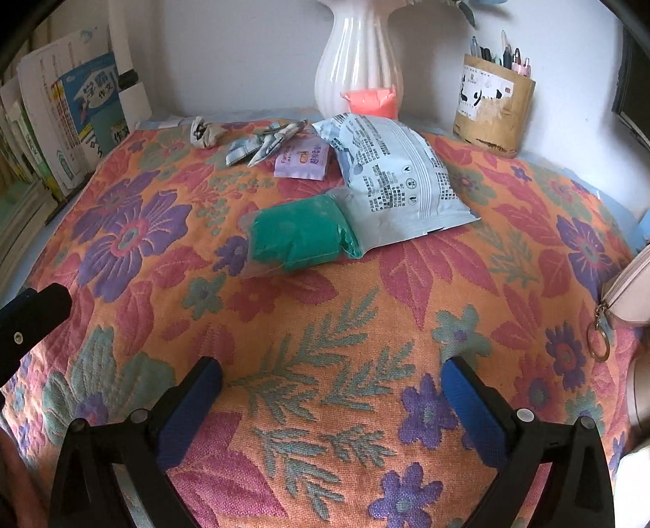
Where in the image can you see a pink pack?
(371, 101)

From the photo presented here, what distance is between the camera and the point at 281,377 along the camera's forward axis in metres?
0.104

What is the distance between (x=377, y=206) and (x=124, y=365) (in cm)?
16.8

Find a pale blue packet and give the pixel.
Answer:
(394, 175)

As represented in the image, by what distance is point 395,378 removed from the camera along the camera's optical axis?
0.337 ft

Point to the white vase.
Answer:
(356, 57)

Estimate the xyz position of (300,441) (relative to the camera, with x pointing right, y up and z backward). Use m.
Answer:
(-0.010, -0.070, -0.086)

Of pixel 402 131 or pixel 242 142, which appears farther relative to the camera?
pixel 242 142

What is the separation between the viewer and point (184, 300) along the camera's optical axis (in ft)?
0.428

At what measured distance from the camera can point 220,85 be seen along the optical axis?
12.74 inches

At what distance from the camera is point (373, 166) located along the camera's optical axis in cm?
15.1

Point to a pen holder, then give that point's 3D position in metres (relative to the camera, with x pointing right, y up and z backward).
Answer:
(492, 103), at (0.189, 0.191, -0.213)

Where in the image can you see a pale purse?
(640,281)

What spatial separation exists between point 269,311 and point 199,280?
49mm

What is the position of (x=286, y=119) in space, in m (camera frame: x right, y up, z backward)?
(-0.049, 0.184, -0.292)

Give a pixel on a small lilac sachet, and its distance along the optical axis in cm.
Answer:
(302,158), 19.1 cm

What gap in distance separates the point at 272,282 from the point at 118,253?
0.136 meters

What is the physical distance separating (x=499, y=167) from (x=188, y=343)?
321 mm

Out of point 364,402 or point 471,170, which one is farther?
point 471,170

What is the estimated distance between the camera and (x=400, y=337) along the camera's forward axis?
0.379 ft

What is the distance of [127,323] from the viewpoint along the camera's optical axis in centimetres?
12.0

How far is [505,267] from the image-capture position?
142 millimetres

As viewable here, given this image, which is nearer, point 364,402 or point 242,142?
point 364,402
